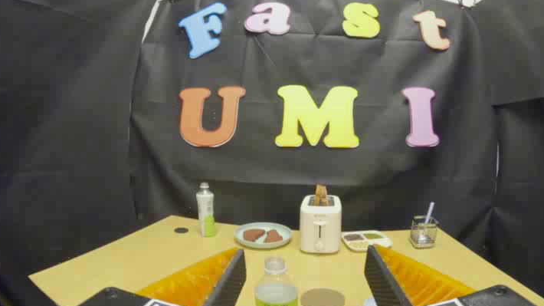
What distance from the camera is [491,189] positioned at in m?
0.81

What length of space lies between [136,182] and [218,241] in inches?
23.16

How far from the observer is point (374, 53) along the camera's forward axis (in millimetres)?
978

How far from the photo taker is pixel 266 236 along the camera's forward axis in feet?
2.67

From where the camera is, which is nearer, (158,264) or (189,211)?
(158,264)

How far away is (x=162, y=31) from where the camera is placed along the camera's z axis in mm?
1105

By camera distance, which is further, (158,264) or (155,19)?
(155,19)

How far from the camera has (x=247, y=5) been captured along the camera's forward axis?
1089 mm

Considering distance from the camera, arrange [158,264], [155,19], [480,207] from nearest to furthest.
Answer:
[158,264]
[480,207]
[155,19]

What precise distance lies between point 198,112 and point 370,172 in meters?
0.81

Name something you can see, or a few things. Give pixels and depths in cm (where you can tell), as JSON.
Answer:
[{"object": "bottle", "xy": [276, 303], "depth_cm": 26.2}, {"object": "coaster", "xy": [322, 299], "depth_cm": 42.8}, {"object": "wire holder", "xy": [423, 230]}, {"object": "worktop", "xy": [126, 261], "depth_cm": 53.0}, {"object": "small tray", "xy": [366, 240], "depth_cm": 73.7}, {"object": "plate", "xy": [263, 235], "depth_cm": 82.0}]

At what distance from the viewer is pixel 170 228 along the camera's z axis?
2.859 feet

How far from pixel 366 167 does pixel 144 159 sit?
100.8cm

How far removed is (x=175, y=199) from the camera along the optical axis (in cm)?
107.8

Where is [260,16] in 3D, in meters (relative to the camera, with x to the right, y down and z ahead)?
(-0.079, -0.787, 1.069)

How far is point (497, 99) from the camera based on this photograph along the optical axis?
2.496ft

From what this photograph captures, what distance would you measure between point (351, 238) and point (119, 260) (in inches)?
29.04

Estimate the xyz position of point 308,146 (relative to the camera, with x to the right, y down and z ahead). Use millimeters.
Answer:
(147, -32, 997)
